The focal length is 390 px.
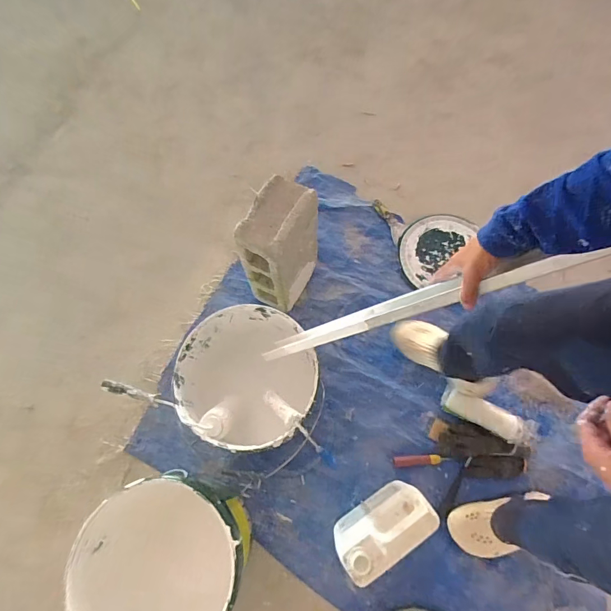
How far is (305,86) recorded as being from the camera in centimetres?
142.9

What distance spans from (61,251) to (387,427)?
3.765ft

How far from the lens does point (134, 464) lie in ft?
3.437

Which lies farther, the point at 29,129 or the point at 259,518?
the point at 29,129

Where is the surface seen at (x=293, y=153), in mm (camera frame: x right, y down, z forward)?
(-42, -528, 1363)

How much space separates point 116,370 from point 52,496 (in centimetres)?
35.4

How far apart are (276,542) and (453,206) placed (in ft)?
3.980

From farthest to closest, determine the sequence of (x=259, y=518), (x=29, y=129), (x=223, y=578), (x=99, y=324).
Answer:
(x=29, y=129) → (x=99, y=324) → (x=259, y=518) → (x=223, y=578)

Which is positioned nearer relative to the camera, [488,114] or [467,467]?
[467,467]

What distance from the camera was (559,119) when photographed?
1.561 meters

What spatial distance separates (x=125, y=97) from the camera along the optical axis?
51.82 inches

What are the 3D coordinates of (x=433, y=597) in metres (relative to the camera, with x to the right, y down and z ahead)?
(0.298, 0.679, 0.909)

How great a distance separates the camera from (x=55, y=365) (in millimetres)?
1161

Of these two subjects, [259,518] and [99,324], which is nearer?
[259,518]

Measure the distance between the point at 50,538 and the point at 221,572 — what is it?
18.69 inches

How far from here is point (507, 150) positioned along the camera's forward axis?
1506 millimetres

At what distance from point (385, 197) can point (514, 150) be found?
0.602 m

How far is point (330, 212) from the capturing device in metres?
1.285

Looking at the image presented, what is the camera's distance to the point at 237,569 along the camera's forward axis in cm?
71.0

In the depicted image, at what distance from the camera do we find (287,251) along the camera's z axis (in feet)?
2.883

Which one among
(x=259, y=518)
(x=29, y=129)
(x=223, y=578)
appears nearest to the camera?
(x=223, y=578)

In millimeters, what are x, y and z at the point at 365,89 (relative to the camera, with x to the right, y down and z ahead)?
(223, -796, 1445)

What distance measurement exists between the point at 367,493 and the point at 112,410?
2.436ft
